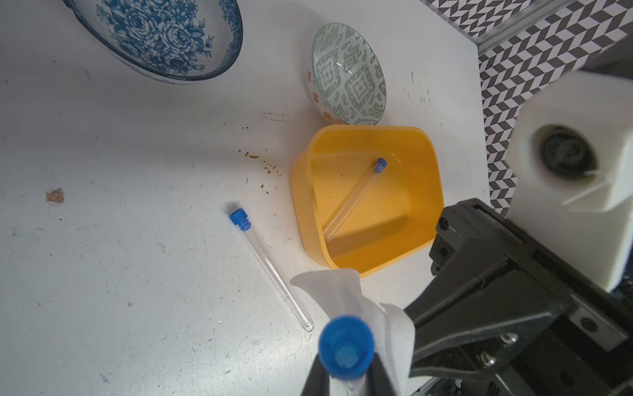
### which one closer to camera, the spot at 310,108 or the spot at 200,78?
spot at 200,78

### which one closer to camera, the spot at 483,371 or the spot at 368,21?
spot at 483,371

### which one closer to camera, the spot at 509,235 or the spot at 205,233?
spot at 509,235

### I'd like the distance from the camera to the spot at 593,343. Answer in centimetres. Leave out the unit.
9.5

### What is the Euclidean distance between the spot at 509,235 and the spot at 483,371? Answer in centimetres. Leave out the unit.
6.7

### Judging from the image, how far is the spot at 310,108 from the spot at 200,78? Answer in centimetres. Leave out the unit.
16.2

